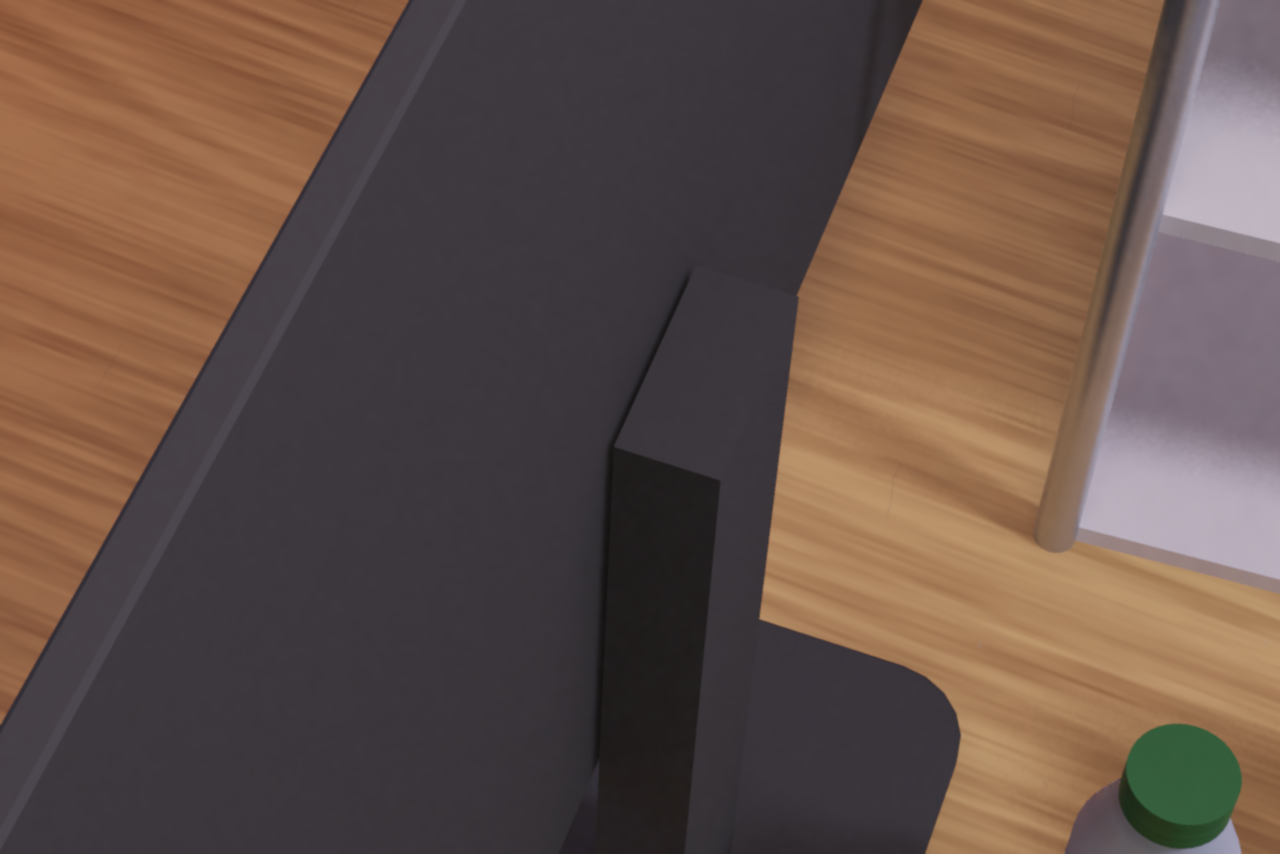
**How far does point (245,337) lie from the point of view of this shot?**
423 millimetres

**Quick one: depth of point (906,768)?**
944 millimetres

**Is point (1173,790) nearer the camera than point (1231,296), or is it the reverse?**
Point (1173,790)

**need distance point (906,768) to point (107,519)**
271 millimetres

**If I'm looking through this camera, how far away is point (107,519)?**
999 millimetres

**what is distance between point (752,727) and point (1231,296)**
243 millimetres

